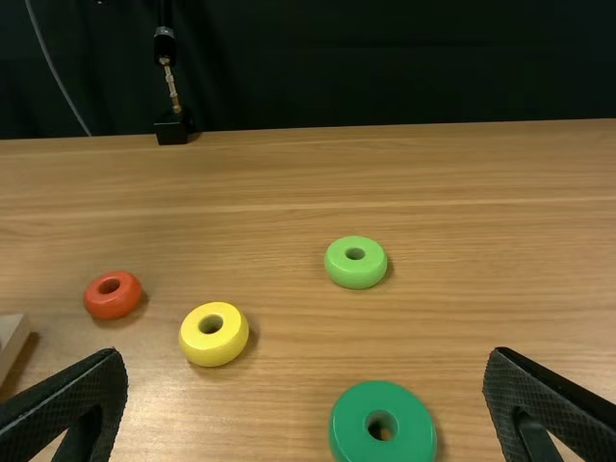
I'd like the distance from the camera to the point at (x=294, y=15). Tell me briefly.
Answer: Its depth is about 57.8 cm.
From the camera, how far is the point at (x=484, y=336)? Tell me briefly.
Answer: Depth: 26.6 cm.
Any idea how far the point at (x=325, y=439) is from the point at (x=607, y=320)? Tell me briefly.
Answer: Just about 22.5 cm.
